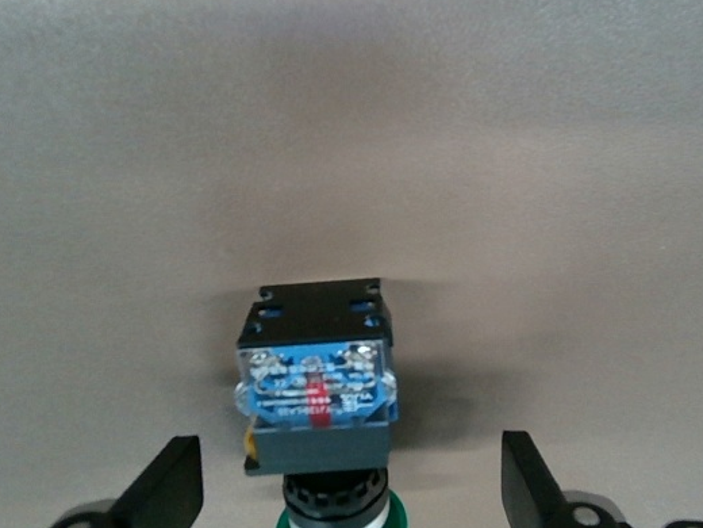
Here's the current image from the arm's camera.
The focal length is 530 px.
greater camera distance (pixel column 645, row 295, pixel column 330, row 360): pixel column 645, row 295
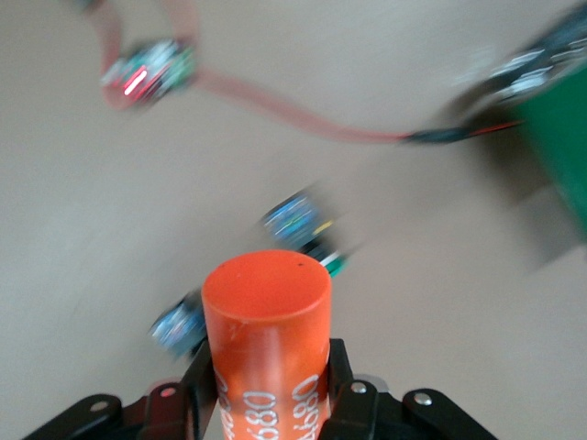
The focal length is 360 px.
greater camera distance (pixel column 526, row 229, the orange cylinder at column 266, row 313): pixel column 526, row 229
